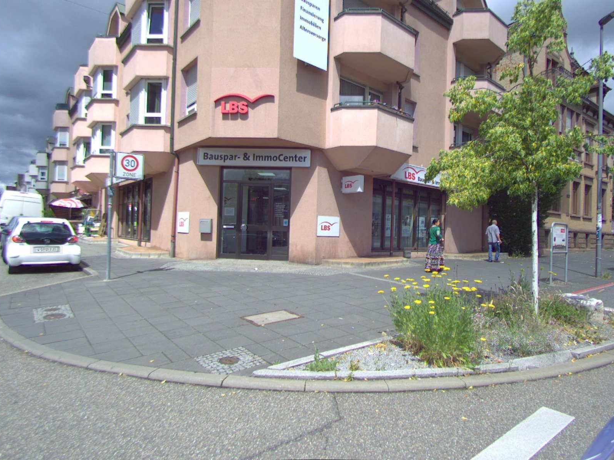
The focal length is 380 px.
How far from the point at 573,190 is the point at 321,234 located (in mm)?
19052

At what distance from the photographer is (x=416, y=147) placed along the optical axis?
48.9 ft

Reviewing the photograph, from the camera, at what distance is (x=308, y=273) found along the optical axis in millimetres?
9992

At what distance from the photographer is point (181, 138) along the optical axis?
41.9 ft

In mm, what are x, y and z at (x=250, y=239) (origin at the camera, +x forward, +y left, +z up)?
(16975, 2474, -414)

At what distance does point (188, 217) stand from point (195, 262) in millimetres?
1570

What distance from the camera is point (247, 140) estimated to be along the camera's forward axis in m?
11.6

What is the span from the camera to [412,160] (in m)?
14.7

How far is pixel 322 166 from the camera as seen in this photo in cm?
1207

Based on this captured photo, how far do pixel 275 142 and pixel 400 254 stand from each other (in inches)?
245

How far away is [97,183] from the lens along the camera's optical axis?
21.2m

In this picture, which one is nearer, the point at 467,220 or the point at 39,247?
the point at 39,247

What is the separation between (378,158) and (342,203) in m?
1.90

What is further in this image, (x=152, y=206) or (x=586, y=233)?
(x=586, y=233)

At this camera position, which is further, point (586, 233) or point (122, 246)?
point (586, 233)

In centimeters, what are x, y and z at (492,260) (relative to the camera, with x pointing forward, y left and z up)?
(1525, -755, -119)

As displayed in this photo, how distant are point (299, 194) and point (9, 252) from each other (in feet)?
25.6

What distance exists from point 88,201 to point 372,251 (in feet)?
76.7

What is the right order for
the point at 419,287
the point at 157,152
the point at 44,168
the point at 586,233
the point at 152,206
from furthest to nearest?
the point at 44,168 > the point at 586,233 > the point at 152,206 > the point at 157,152 > the point at 419,287

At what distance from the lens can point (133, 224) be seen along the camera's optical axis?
18.3 m

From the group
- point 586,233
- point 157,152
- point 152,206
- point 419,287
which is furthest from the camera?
point 586,233

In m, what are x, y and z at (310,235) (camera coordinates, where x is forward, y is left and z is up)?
(12.01, -0.11, -0.15)

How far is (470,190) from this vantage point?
4537 mm
